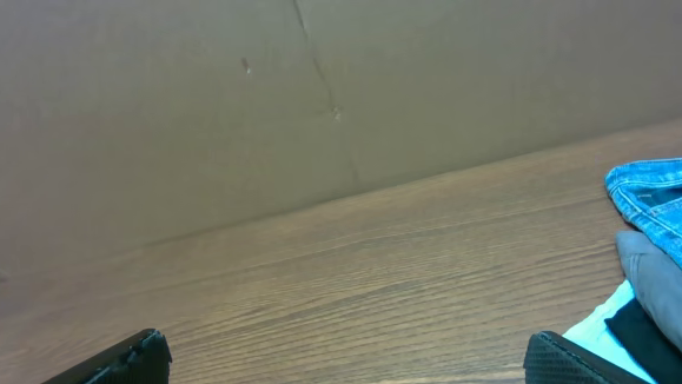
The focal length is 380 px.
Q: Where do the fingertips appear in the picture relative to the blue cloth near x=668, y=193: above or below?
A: below
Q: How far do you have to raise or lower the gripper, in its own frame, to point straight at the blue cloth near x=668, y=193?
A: down by 6.9 centimetres
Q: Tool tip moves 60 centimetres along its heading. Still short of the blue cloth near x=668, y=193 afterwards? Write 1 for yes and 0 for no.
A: 0
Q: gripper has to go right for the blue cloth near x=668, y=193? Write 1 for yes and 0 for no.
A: 1
